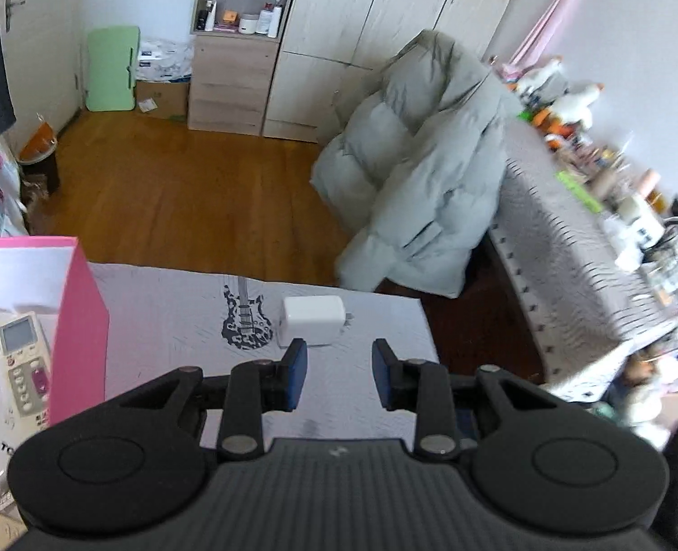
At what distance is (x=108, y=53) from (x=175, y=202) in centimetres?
128.2

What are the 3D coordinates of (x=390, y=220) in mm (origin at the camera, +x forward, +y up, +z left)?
(741, 123, -115)

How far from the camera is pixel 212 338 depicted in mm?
306

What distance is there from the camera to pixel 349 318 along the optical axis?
36.9 centimetres

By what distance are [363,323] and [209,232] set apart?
3.761 feet

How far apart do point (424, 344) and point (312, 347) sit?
0.442 ft

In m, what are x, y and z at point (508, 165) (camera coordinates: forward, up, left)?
(0.728, 0.270, -0.420)

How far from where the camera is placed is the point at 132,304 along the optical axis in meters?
0.295

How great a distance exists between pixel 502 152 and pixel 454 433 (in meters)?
0.768

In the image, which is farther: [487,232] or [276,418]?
[487,232]

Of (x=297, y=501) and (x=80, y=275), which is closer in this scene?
(x=297, y=501)

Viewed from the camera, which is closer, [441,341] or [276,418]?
[276,418]

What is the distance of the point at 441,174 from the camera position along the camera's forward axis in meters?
0.666

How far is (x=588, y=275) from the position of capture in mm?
514

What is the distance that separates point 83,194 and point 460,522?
1.782 metres

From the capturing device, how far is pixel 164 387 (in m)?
0.081

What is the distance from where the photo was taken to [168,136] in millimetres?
1671

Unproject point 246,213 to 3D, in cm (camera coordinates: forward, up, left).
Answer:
(146.8, 27.7, 41.5)

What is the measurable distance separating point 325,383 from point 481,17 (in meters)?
2.077

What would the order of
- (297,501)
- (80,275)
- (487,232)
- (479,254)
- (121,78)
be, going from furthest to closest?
(121,78) → (479,254) → (487,232) → (80,275) → (297,501)

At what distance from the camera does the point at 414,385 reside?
10.1 centimetres

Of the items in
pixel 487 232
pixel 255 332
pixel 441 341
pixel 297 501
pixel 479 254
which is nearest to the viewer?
pixel 297 501

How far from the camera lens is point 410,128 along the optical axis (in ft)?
2.574
